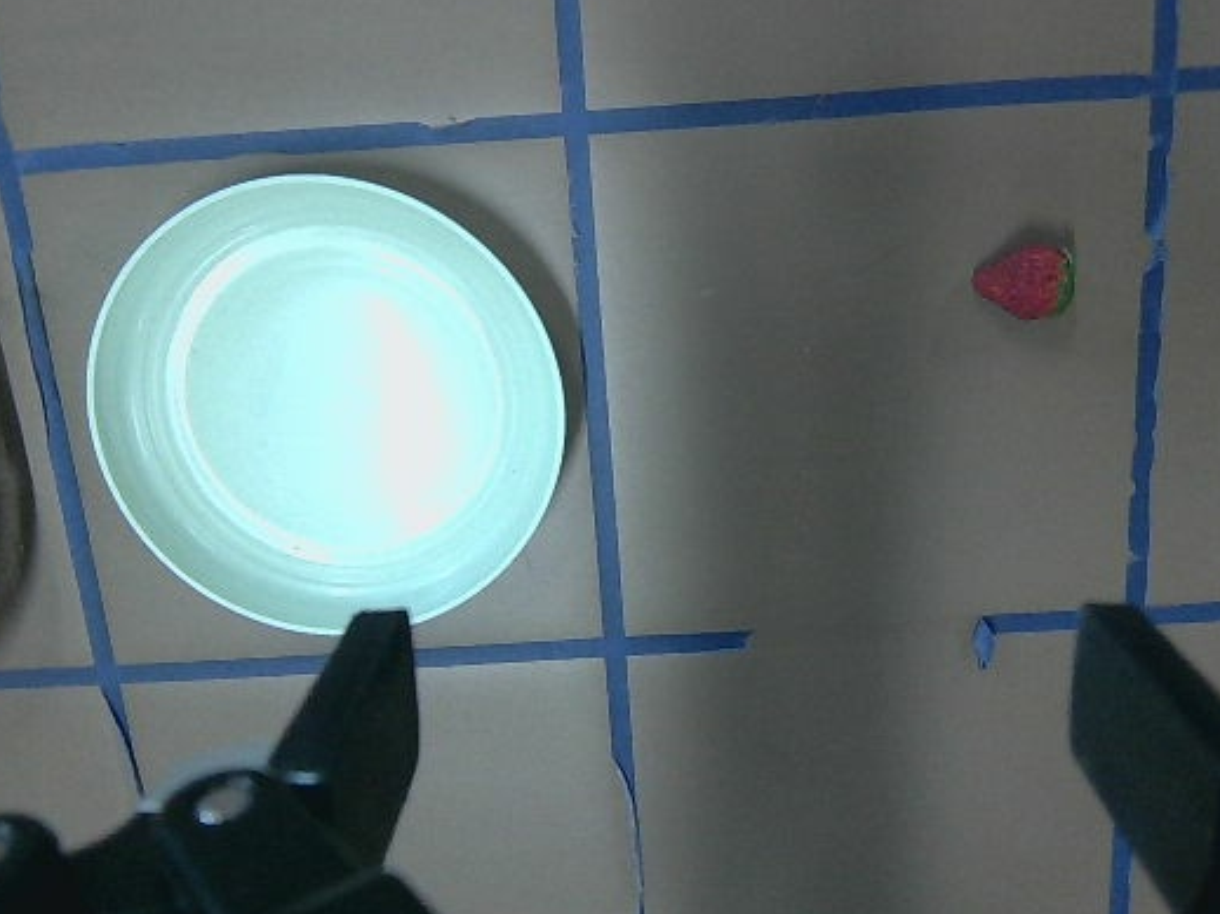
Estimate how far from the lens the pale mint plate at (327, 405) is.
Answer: 18.5 inches
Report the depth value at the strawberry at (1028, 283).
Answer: 17.2 inches
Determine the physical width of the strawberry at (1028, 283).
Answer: 1.5 inches
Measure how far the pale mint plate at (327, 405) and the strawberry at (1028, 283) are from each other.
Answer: 11.6 inches
